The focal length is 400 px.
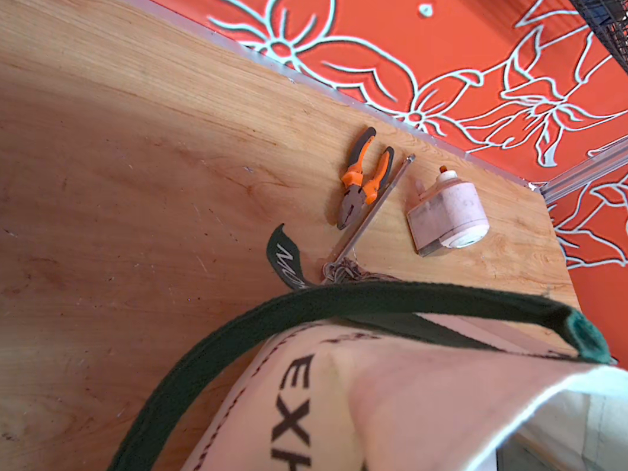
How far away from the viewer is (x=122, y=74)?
14.04 inches

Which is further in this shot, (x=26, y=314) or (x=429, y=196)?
(x=429, y=196)

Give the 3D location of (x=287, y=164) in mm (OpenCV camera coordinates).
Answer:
(-23, -67, 417)

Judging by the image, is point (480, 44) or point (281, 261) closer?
point (281, 261)

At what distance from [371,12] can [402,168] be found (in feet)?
0.567

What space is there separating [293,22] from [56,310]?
343mm

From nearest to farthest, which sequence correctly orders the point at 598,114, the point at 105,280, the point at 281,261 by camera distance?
the point at 105,280 < the point at 281,261 < the point at 598,114

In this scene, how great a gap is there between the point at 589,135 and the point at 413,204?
17.58 inches

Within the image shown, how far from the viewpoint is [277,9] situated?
437mm

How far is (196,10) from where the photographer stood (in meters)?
0.434

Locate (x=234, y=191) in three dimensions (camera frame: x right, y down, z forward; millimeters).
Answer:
(-66, -36, 369)

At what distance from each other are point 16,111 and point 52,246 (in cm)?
9.1

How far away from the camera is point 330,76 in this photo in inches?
20.36

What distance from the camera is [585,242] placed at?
766 mm

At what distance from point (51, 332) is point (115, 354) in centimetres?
3.5

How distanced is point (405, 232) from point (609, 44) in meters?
0.269

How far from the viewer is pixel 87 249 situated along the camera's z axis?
29.0 centimetres

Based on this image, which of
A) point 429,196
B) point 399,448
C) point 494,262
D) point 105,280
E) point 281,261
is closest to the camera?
point 399,448

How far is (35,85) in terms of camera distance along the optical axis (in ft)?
1.037

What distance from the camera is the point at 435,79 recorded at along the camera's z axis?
1.753 feet

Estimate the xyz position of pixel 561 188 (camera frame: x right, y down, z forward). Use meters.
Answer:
(0.552, -0.099, 0.807)

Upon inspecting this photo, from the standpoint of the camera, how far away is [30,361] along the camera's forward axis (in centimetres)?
25.2

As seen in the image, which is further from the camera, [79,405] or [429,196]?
[429,196]
